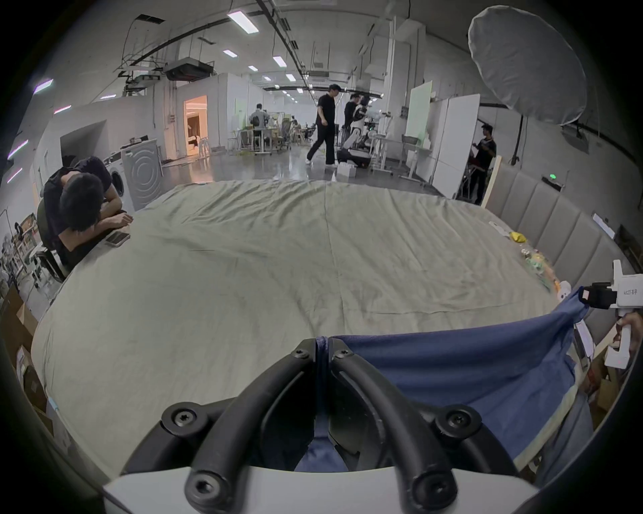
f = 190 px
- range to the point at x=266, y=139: 4.850 m
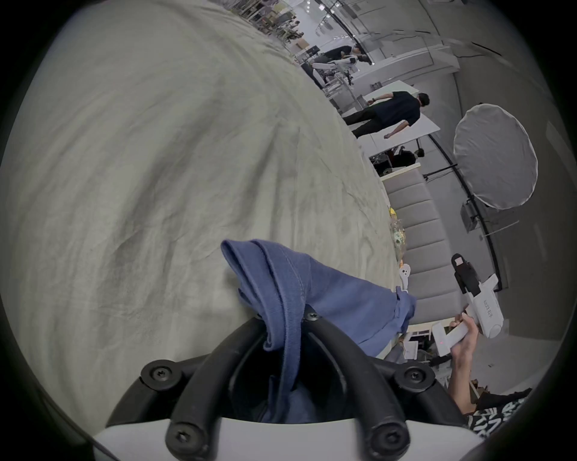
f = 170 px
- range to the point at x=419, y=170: 1.052 m
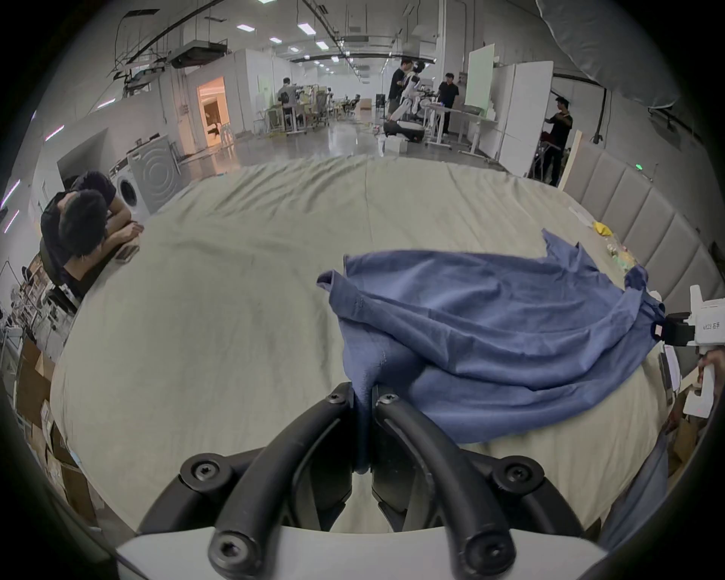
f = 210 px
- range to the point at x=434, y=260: 0.311 m
